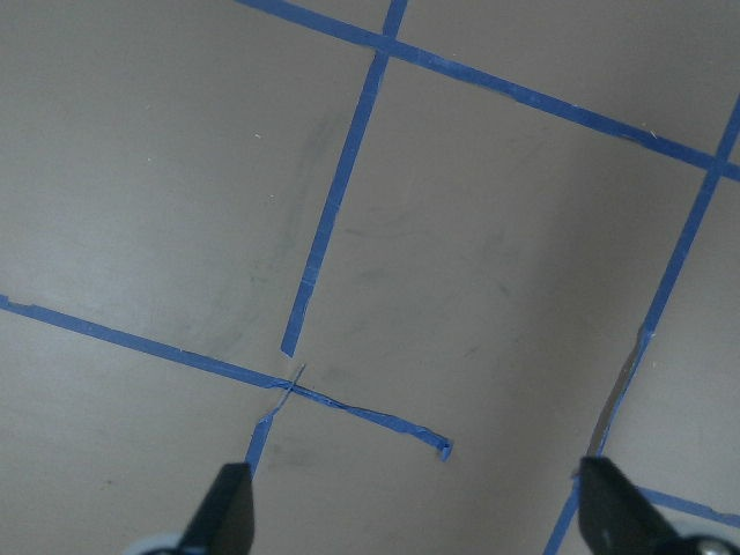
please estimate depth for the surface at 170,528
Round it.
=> about 40 centimeters
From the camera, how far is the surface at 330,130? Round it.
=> about 35 centimeters
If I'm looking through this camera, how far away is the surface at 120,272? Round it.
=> about 36 centimeters
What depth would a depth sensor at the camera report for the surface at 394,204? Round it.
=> about 36 centimeters
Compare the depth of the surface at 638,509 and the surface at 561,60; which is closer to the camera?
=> the surface at 638,509
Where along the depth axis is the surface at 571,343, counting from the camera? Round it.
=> about 38 centimeters
